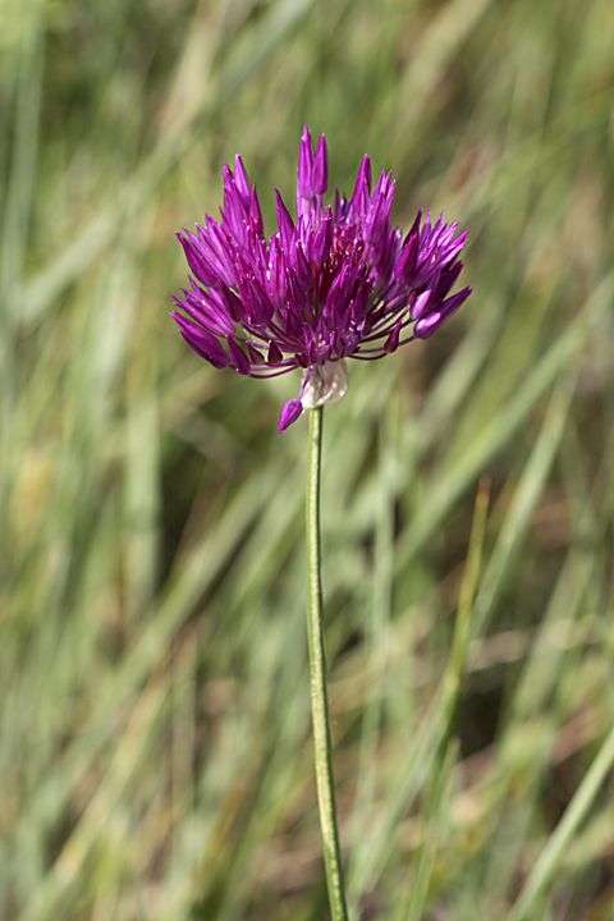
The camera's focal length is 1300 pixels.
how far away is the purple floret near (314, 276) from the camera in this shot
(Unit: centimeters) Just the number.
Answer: 17.6
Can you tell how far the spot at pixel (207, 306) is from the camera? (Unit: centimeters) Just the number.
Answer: 18.1
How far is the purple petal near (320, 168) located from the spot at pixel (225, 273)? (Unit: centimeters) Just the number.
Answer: 2.4
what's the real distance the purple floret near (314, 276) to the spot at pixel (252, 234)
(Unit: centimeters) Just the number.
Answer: 1.2
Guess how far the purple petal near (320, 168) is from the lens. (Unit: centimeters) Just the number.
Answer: 19.2
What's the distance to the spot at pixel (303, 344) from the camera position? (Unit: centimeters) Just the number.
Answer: 17.8
